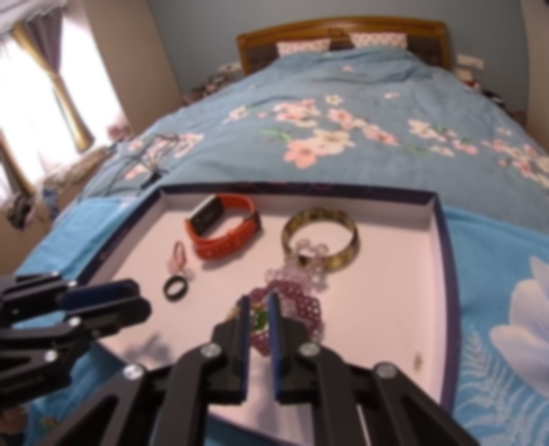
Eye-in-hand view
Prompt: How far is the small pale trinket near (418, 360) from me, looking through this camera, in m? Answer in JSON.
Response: {"value_m": 0.112}

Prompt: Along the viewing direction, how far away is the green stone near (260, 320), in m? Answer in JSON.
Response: {"value_m": 0.138}

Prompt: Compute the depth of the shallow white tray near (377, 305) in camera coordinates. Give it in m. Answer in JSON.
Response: {"value_m": 0.147}

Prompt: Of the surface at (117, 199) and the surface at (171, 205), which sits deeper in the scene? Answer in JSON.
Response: {"value": "surface at (117, 199)"}

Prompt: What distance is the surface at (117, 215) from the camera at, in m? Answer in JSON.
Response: {"value_m": 0.302}

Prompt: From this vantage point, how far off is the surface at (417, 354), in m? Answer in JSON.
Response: {"value_m": 0.115}

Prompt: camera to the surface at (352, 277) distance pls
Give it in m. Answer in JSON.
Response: {"value_m": 0.168}

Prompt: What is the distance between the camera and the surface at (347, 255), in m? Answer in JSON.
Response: {"value_m": 0.178}

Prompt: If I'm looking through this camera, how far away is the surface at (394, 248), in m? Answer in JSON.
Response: {"value_m": 0.177}

